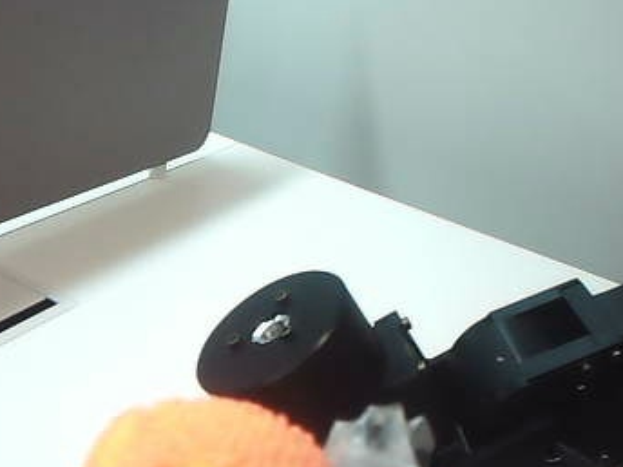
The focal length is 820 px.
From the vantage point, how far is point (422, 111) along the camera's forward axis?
1363 mm

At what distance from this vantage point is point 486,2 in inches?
48.75

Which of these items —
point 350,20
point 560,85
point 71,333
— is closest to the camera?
point 71,333

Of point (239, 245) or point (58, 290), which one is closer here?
point (58, 290)

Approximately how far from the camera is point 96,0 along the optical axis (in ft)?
2.945

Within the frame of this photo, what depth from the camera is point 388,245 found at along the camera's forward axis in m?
1.076

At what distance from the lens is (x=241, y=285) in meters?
0.931

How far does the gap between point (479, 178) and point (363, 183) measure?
0.733ft

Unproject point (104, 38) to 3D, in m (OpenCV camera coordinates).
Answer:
(-0.229, -0.217, 0.930)

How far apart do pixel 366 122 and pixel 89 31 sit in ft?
2.030

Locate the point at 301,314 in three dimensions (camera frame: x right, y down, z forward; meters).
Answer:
(-0.003, 0.029, 0.302)

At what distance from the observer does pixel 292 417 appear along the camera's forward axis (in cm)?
28.5

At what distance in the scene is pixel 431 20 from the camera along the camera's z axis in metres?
1.294

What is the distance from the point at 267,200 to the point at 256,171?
0.101 m

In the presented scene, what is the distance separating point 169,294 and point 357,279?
219 mm

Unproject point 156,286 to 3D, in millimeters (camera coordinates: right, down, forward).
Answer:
(-163, 56, 903)

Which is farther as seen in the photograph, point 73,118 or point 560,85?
point 560,85

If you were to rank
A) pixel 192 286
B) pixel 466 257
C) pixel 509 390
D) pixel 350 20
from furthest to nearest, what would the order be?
pixel 350 20, pixel 466 257, pixel 192 286, pixel 509 390

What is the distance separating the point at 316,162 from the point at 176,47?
20.06 inches

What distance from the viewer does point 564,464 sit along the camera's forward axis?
1.032 ft

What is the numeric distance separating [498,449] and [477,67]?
41.49 inches

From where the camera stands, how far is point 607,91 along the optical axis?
1194 mm

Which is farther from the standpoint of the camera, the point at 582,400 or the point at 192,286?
the point at 192,286
